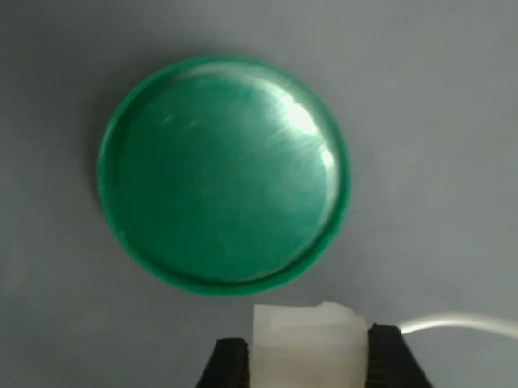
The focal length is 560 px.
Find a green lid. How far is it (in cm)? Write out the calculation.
Location: (222, 156)
Opposite edges: (98, 175), (347, 175)
Size in the image = 347 − 98 = 249 px
Real size ≈ 8.3 cm
Distance from the camera = focal length × real size ÷ size in the image = 560 × 8.3 ÷ 249 = 18.7 cm
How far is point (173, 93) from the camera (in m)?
0.180
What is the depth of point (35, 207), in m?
0.196
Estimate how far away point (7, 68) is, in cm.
18.0
